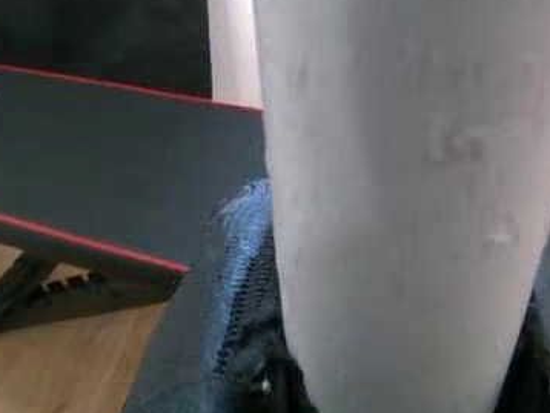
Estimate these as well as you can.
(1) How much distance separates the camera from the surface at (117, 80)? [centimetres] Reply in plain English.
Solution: Looking through the camera, the surface at (117, 80) is about 90.1 cm away.
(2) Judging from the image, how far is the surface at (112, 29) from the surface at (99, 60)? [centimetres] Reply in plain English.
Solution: The straight-line distance between the surface at (112, 29) and the surface at (99, 60) is 5.3 cm.
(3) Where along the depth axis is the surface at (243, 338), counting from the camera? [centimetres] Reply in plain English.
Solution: In camera coordinates, the surface at (243, 338) has a depth of 6.3 cm.
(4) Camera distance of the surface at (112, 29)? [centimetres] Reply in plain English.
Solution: The surface at (112, 29) sits 86.1 cm from the camera.
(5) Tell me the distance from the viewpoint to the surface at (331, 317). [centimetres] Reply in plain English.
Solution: The surface at (331, 317) lies at roughly 5.8 cm from the camera.
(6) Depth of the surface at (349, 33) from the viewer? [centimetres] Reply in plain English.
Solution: The surface at (349, 33) sits 5.2 cm from the camera.
